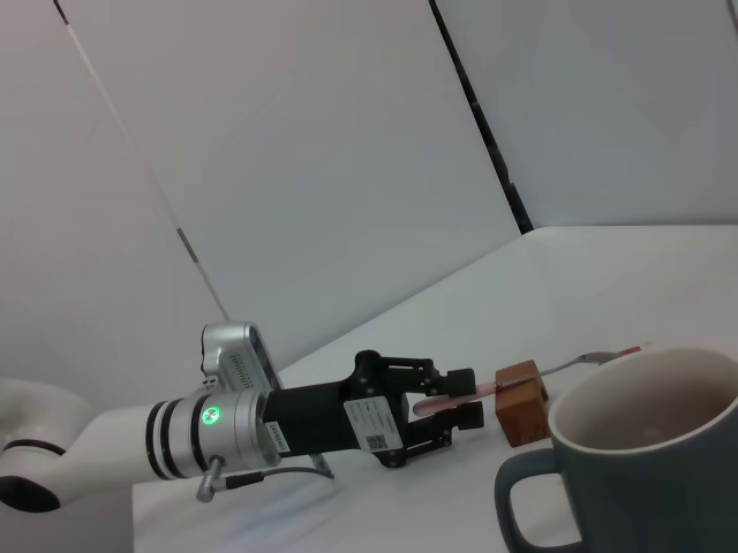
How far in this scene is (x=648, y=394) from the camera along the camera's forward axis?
314mm

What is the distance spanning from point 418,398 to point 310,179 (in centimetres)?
38.4

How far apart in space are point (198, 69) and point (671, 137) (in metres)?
0.53

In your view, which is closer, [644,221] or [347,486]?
[347,486]

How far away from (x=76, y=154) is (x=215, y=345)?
15.20 inches

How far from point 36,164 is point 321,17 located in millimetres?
375

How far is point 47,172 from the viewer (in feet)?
2.56

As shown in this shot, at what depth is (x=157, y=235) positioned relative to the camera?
825mm

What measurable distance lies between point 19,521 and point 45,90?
19.08 inches

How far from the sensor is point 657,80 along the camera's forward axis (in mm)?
663

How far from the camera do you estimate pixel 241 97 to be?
843 mm

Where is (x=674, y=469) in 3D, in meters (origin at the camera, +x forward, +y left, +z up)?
(0.259, -0.109, -0.070)

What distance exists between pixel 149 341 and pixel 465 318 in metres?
0.38

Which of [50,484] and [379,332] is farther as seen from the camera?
[379,332]

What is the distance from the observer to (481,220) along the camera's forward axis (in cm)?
96.4

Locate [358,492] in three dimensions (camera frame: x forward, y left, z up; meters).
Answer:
(0.506, 0.014, -0.155)

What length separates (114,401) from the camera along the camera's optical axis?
82.5 centimetres

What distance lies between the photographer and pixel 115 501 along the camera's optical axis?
32.73 inches

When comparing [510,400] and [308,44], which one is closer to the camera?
[510,400]

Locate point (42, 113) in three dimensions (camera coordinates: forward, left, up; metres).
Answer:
(0.773, 0.367, 0.181)

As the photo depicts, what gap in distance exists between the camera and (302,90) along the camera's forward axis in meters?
0.87
